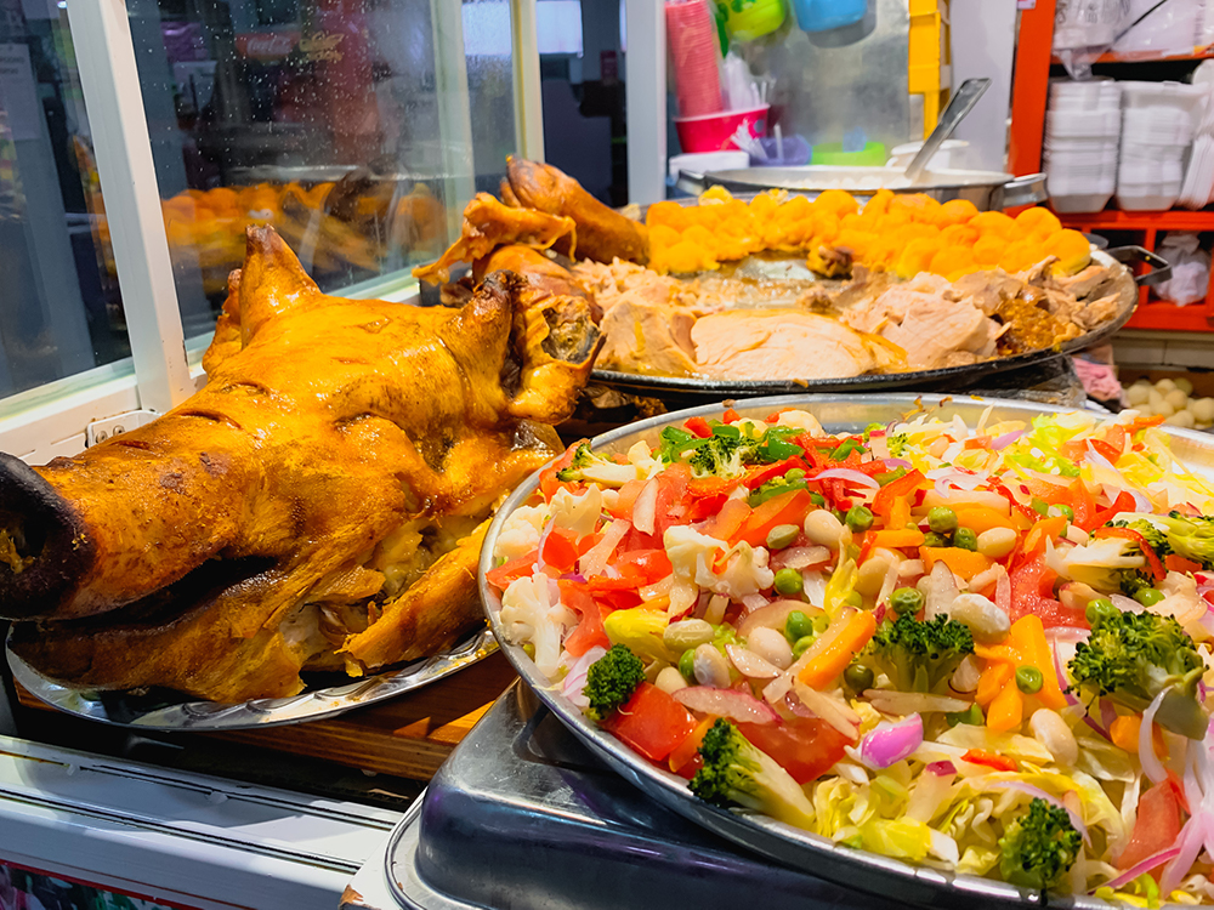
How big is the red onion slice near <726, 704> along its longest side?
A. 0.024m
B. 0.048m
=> B. 0.048m
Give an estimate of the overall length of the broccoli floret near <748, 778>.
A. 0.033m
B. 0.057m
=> B. 0.057m
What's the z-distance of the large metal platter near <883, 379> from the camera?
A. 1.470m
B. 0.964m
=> B. 0.964m
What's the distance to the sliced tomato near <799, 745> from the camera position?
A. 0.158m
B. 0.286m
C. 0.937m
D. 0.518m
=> D. 0.518m
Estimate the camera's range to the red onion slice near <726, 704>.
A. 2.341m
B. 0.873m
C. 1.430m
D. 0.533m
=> D. 0.533m
